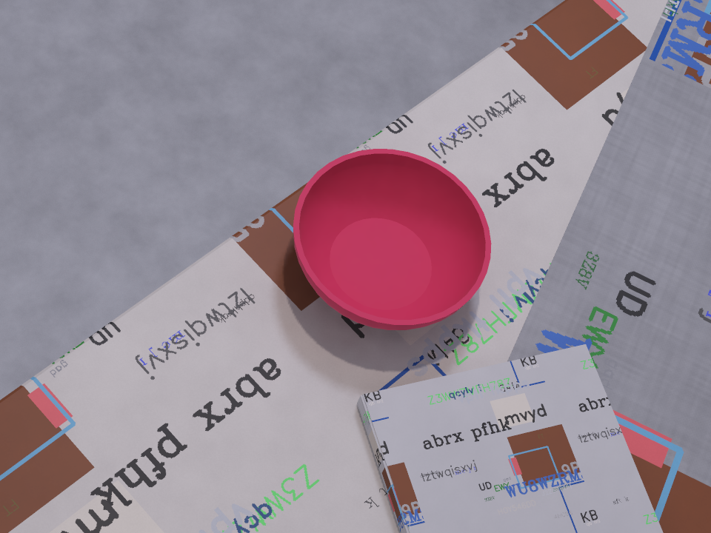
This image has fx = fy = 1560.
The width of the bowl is 103 millimeters.
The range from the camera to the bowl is 837 millimeters.
